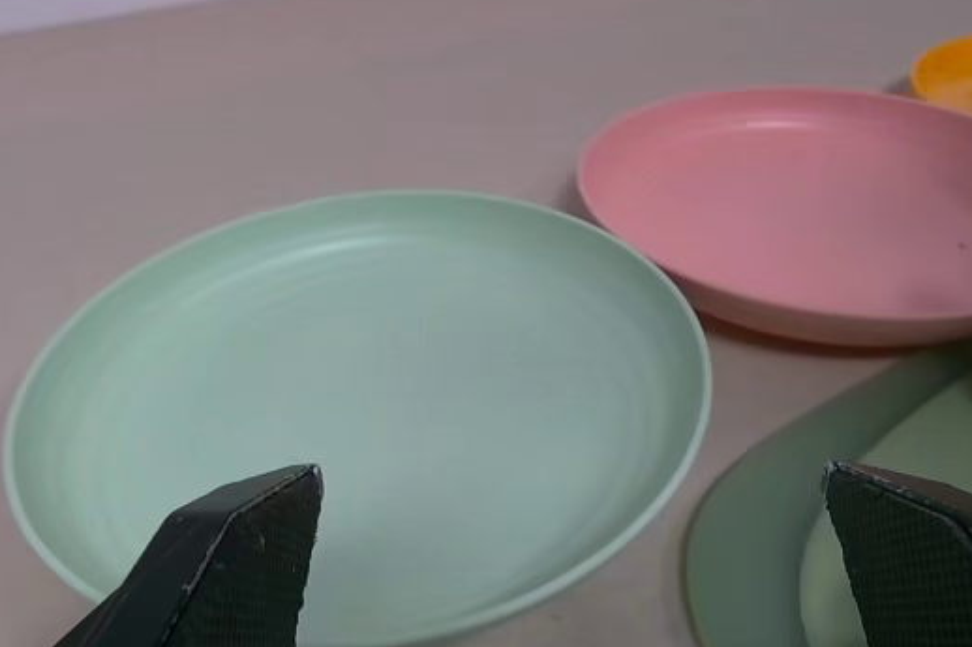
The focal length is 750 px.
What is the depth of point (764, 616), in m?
0.17
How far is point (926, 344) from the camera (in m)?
0.24
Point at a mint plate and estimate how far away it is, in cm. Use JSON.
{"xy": [359, 404], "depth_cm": 23.0}
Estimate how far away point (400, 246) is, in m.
0.29
